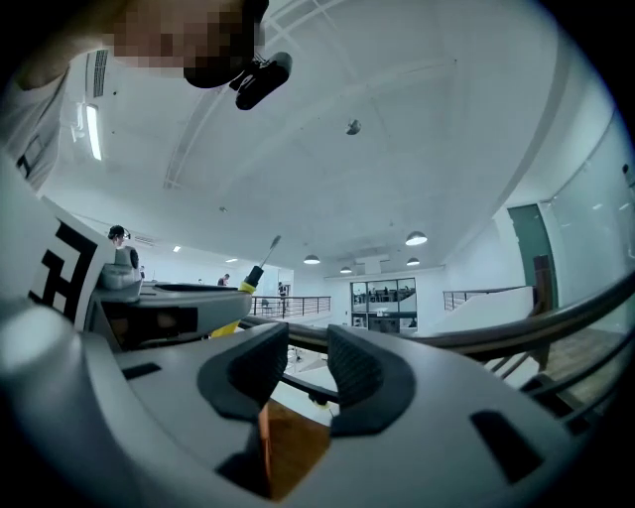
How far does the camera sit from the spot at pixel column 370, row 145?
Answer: 1.92m.
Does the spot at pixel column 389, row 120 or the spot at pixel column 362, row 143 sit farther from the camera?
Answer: The spot at pixel column 362, row 143.
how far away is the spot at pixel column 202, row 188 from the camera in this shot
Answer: 2.71m.
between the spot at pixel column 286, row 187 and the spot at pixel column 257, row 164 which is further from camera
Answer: The spot at pixel column 286, row 187.
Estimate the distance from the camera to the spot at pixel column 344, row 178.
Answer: 2.60m.
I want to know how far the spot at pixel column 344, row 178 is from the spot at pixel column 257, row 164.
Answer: 1.60m.
